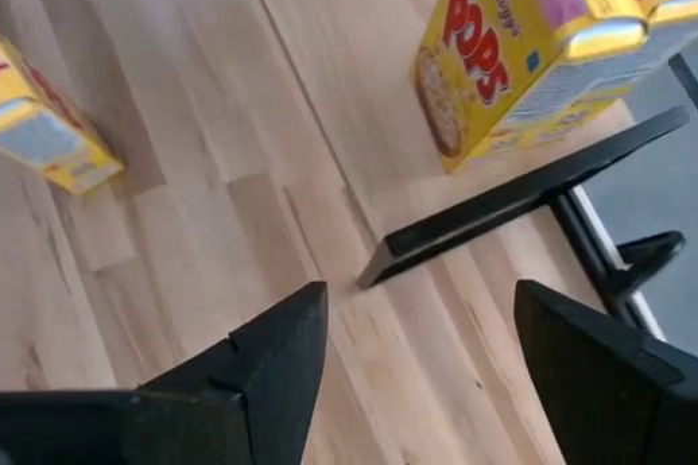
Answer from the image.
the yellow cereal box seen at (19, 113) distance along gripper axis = 16.8 centimeters.
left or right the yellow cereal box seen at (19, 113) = Left.
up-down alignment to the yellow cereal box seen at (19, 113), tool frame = Up: 2.6 centimeters.
